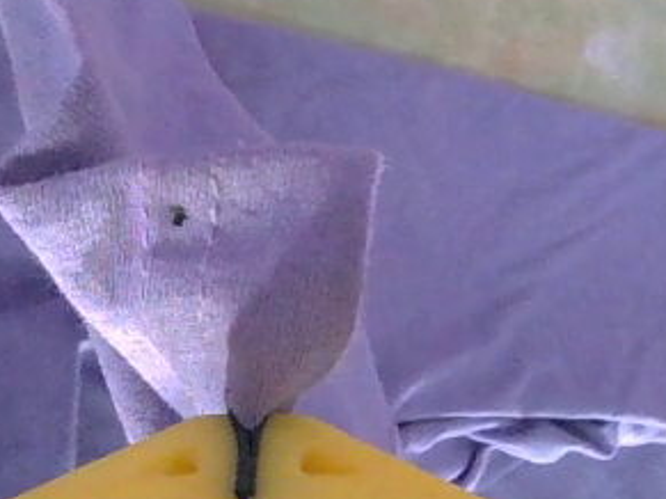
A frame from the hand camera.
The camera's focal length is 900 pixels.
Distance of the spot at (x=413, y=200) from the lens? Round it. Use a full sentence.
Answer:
The image puts the spot at (x=413, y=200) at a depth of 0.31 m.
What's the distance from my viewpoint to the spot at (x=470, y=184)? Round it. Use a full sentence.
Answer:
Seen from the camera, the spot at (x=470, y=184) lies at a depth of 0.32 m.
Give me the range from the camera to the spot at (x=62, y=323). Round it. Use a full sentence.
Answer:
Relative to the camera, the spot at (x=62, y=323) sits at a depth of 0.23 m.
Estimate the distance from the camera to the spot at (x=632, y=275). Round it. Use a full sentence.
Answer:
The camera's distance to the spot at (x=632, y=275) comes out to 0.36 m.
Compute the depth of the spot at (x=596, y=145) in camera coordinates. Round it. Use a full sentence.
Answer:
The estimated depth of the spot at (x=596, y=145) from the camera is 0.34 m.
